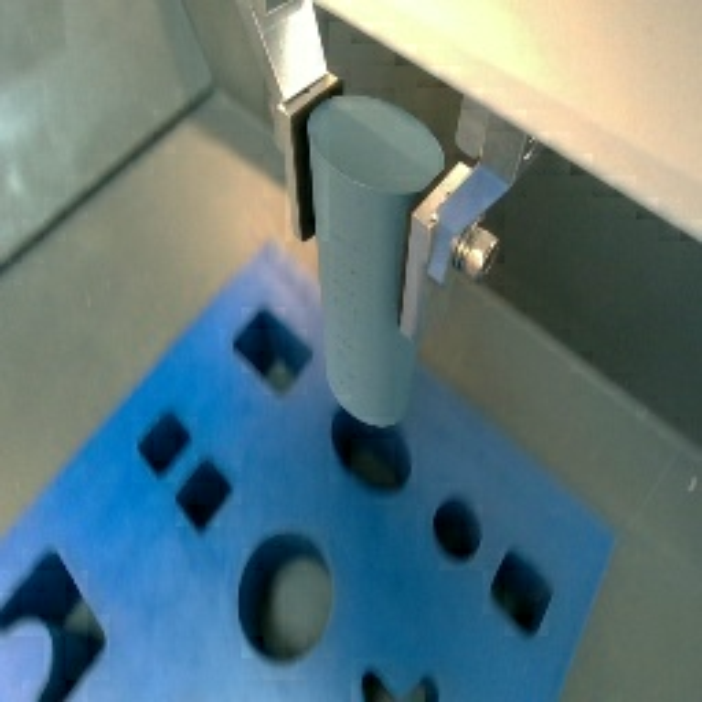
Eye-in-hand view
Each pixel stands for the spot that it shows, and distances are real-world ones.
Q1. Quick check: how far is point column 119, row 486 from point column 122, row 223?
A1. 215 mm

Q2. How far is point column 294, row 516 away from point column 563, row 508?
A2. 130 mm

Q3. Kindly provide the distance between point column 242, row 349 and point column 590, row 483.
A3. 221 mm

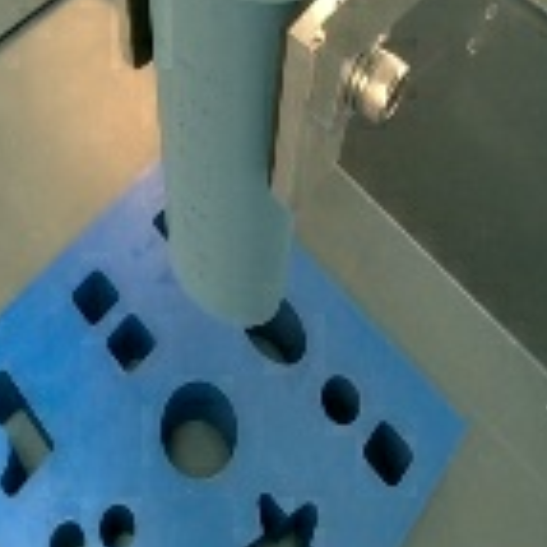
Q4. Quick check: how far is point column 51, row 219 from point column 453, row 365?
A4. 300 mm

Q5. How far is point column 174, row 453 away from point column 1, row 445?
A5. 107 mm

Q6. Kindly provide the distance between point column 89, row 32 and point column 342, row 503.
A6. 371 mm

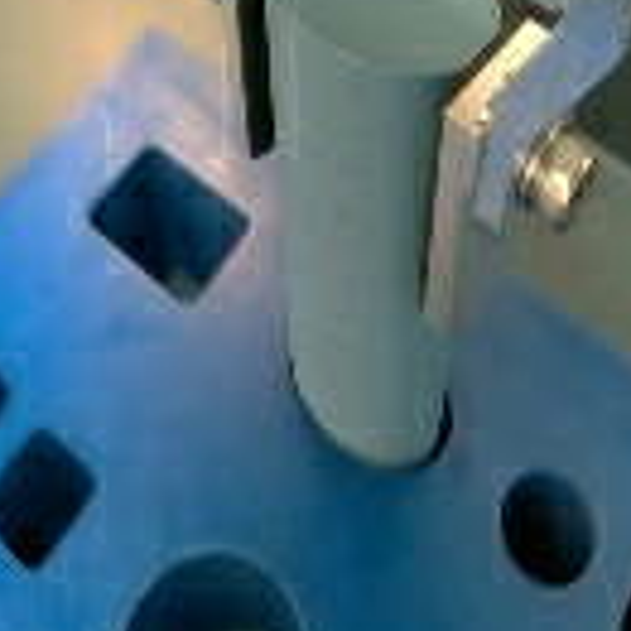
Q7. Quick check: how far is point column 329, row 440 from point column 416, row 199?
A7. 72 mm

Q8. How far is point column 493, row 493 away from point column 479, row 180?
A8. 87 mm

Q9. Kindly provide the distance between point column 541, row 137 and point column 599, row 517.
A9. 97 mm

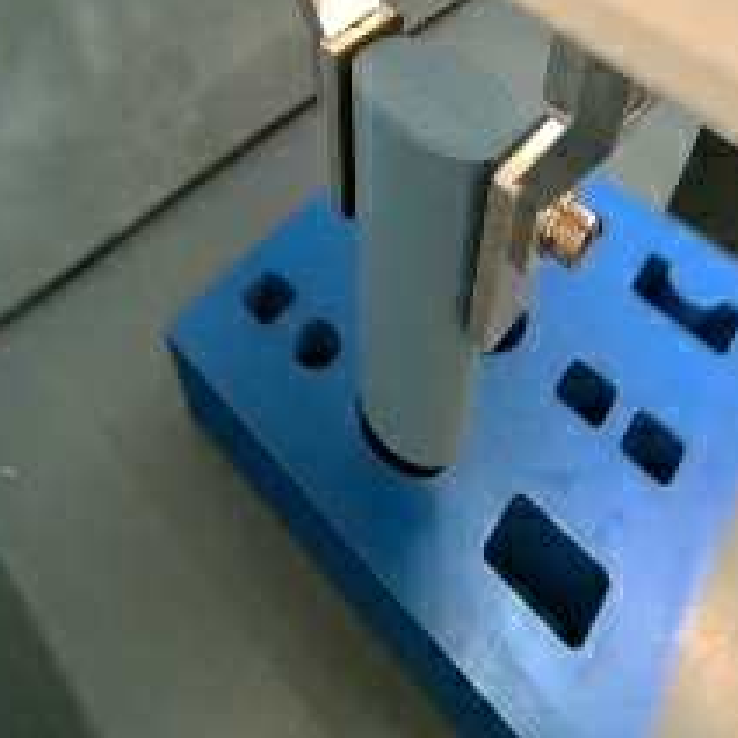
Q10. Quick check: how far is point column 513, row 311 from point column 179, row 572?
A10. 191 mm

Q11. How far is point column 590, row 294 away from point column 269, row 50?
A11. 278 mm

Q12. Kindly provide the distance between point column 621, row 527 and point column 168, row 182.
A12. 317 mm

